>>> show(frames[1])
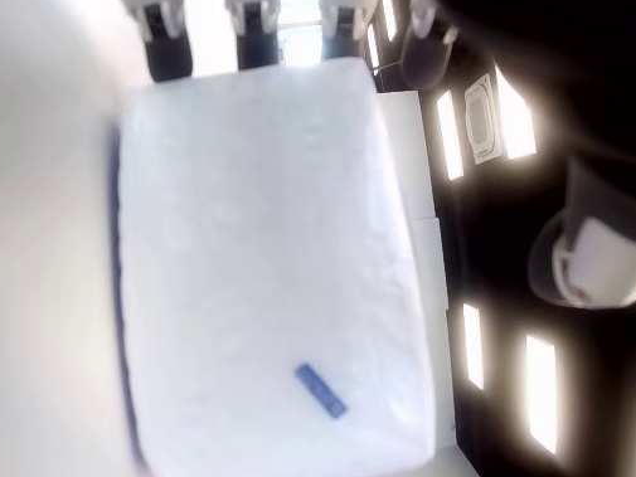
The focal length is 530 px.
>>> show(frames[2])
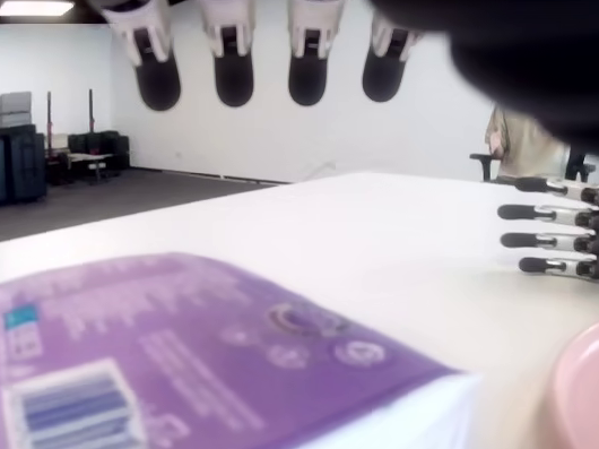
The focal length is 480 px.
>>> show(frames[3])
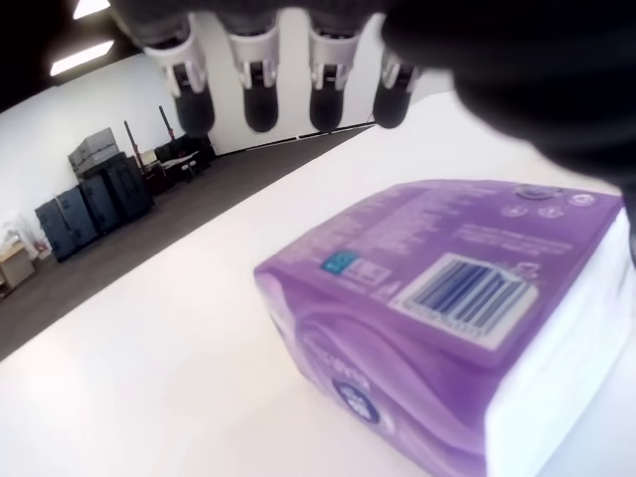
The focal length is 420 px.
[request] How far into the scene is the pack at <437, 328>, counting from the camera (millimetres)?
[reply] Around 88 mm.
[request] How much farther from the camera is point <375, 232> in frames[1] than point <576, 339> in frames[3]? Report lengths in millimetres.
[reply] 32 mm.
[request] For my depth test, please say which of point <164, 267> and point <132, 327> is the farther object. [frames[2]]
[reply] Point <164, 267>.
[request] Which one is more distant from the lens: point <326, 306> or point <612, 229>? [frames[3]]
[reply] Point <326, 306>.
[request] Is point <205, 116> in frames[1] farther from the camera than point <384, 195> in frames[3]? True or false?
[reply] False.
